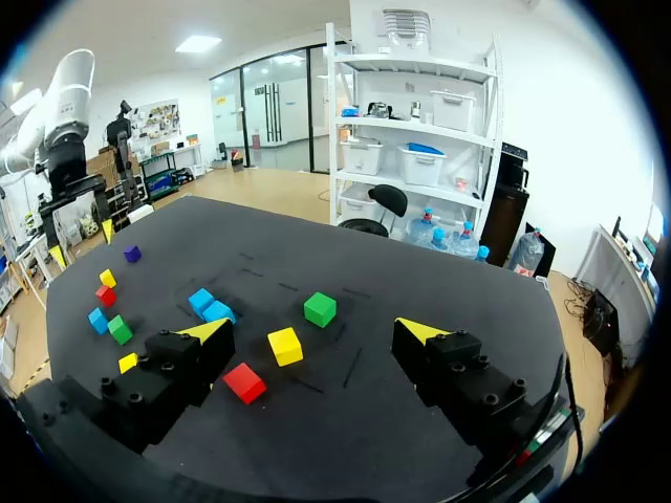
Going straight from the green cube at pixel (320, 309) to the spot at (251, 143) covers 4221 millimetres.
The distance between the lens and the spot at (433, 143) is 1453 millimetres.
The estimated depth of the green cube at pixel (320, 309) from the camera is 264 millimetres.
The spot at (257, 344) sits 251 millimetres from the camera.
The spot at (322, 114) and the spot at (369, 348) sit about 3458 millimetres from each other.
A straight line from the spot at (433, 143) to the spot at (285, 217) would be 1518 millimetres long.
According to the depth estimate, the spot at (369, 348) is 245 millimetres from the camera.
